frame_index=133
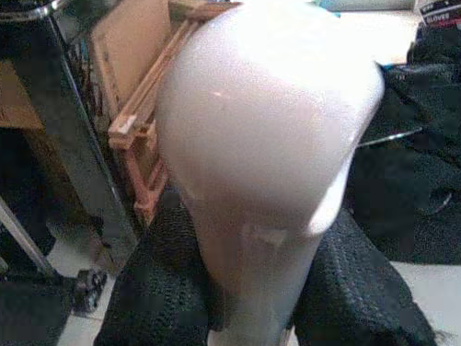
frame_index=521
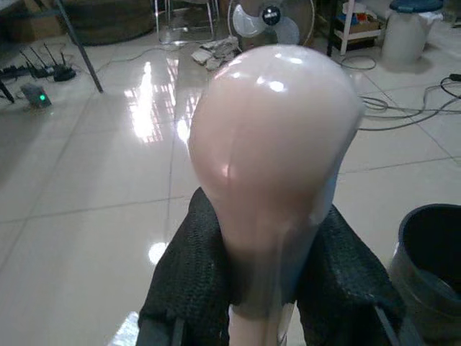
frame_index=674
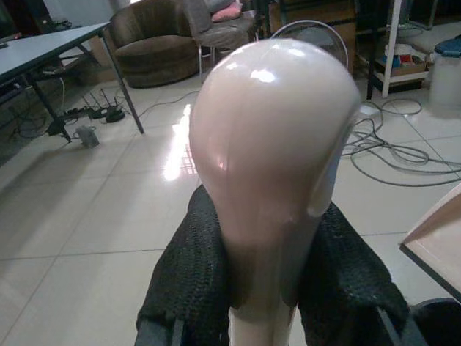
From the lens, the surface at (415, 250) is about 52 centimeters away.
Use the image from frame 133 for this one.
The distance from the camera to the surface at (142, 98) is 72 centimeters.
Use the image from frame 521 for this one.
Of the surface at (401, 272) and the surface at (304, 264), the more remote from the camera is the surface at (401, 272).
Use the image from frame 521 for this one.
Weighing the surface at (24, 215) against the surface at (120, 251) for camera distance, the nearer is the surface at (120, 251).
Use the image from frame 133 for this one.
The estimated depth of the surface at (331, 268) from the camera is 6 centimeters.
